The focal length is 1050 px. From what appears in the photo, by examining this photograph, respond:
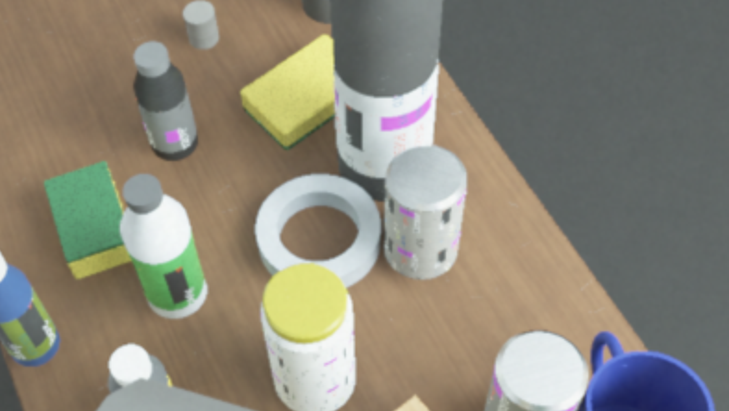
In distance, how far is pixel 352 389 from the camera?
893mm

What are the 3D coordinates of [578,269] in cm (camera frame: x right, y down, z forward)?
(18.9, 5.8, 96.3)

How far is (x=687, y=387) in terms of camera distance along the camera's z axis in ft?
2.661

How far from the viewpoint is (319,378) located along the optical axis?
32.22 inches

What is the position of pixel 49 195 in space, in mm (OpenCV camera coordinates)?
(-297, -10, 969)

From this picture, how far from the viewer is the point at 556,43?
6.472ft

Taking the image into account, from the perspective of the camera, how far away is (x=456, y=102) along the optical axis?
3.499 ft

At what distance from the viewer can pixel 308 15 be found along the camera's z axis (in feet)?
3.709

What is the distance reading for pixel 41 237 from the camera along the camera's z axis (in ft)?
3.233

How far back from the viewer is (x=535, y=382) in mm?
772

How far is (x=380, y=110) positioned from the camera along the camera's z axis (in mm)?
887
